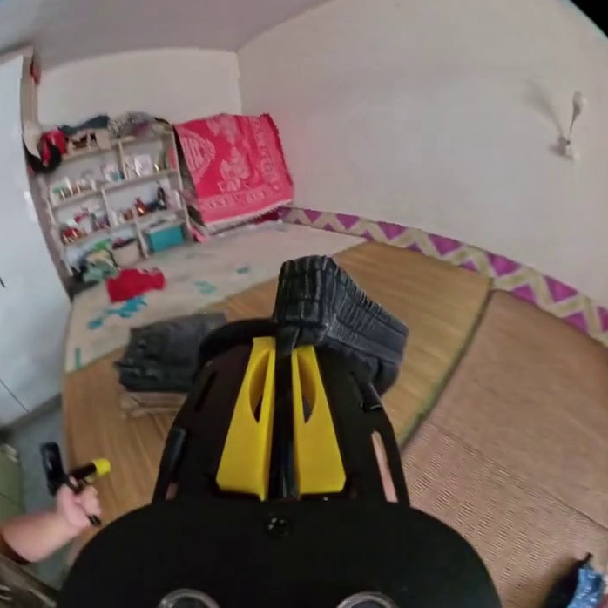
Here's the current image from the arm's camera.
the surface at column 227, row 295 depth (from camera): 4.6 feet
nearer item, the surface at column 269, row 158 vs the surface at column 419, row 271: the surface at column 419, row 271
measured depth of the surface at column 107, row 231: 6.6 feet
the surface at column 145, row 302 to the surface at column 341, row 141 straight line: 6.9 feet
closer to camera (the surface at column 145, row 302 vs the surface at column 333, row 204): the surface at column 145, row 302
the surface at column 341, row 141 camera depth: 6.7 feet
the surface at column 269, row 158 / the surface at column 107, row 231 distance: 6.1 feet
